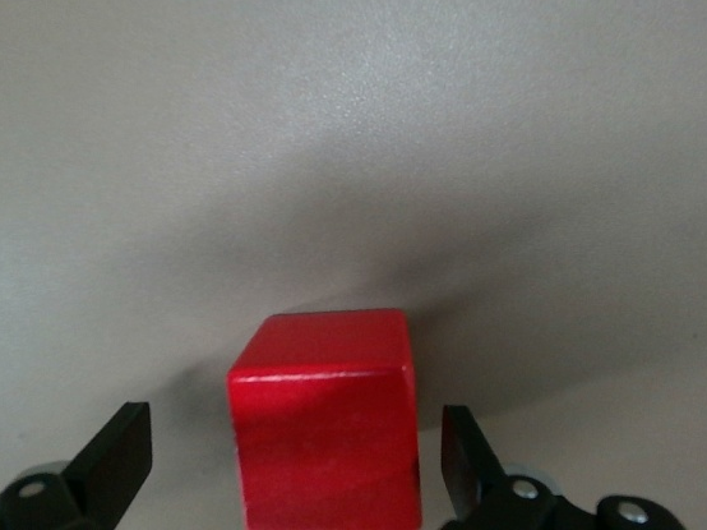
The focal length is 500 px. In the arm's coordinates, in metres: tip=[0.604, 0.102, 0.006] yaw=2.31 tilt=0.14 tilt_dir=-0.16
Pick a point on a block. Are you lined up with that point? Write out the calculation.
Block: pixel (326, 416)
Where the gripper would land: (298, 416)
Error right in the picture ≈ 0.014 m
Error up in the picture ≈ 0.021 m
Picture right, in the arm's axes = (cos(yaw), sin(yaw)) = (cos(2.31), sin(2.31)) = (-0.674, 0.739)
Picture up, in the arm's axes = (-sin(yaw), cos(yaw)) = (-0.739, -0.674)
Move = error right × picture right + error up × picture up = 0.014 × (-0.674, 0.739) + 0.021 × (-0.739, -0.674) = (-0.025, -0.004) m
New position = tip + move = (0.604, 0.102) + (-0.025, -0.004) = (0.579, 0.098) m
Length of the move = √((-0.025)² + (-0.004)²) = 0.025 m
Lined up (within 0.02 m)? 0.025 ≥ 0.02, so no
